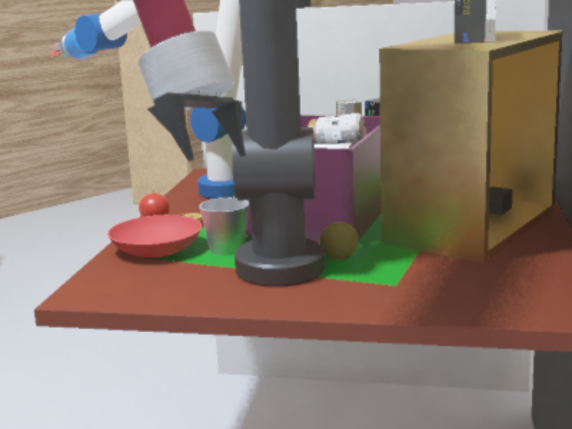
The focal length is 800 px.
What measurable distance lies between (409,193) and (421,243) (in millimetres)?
86

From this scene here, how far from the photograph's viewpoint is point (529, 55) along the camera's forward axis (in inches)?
57.52

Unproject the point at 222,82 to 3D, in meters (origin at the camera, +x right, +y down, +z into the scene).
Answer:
(-0.054, -0.112, 0.679)

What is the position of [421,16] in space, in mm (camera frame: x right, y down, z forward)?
(318, -467, 1898)

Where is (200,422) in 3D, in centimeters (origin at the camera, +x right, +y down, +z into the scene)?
(-21.5, 52.4, 203.8)

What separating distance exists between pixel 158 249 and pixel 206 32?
69.4 cm

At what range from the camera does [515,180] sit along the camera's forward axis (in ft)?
5.056

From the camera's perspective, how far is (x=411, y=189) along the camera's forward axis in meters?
1.328

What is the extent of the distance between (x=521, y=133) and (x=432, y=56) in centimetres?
35.2

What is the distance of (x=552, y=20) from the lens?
66.05 inches

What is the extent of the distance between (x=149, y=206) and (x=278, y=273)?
0.417m

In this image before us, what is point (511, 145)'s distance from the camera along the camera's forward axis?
1527mm

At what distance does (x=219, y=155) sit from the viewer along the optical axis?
5.545ft

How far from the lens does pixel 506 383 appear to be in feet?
7.015

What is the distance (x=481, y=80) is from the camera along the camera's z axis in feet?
3.961

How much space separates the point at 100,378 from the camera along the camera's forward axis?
227.5 cm
